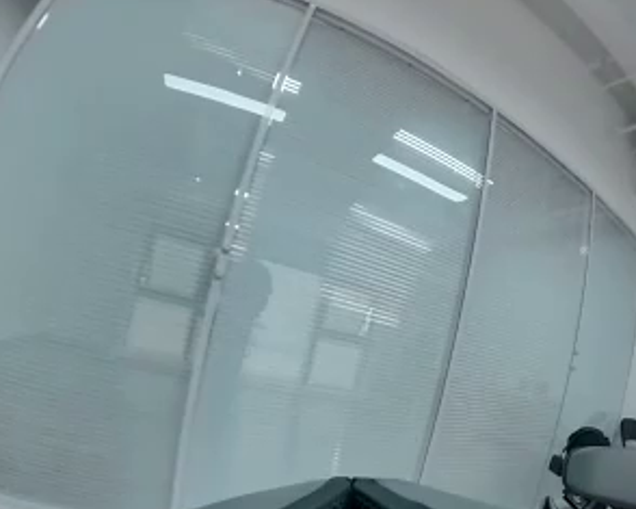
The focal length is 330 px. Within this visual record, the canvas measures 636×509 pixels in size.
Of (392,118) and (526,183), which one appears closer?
(392,118)

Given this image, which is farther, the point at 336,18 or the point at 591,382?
the point at 591,382

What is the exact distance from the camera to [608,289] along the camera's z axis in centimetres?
202.2

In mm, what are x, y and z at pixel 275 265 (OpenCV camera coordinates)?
(-161, 39, 1253)

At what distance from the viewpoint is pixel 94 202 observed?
1.078 metres

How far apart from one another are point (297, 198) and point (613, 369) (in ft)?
9.306

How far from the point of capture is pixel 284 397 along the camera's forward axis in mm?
1190

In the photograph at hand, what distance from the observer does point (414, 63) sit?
160.8cm

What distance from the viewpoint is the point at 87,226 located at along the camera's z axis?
106.0 centimetres

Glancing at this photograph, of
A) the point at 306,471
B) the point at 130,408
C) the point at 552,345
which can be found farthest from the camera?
the point at 552,345

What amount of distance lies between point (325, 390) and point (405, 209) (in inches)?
34.61

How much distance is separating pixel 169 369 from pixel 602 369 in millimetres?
2935

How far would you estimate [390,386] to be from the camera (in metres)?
1.334

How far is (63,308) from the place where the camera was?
0.997 metres

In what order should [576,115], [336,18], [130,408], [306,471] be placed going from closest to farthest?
1. [130,408]
2. [306,471]
3. [336,18]
4. [576,115]

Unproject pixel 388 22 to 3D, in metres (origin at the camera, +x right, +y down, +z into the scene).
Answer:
(0.342, -1.246, 1.591)

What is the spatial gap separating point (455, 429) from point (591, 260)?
1.677m

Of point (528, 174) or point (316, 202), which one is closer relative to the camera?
point (316, 202)

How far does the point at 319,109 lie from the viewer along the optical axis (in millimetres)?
1397

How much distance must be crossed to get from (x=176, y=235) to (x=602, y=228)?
287.1 cm

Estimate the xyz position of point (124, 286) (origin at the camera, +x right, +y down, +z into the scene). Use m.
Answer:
(-0.682, 0.094, 1.074)

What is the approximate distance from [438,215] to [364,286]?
1.735ft

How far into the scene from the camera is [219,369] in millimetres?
1133
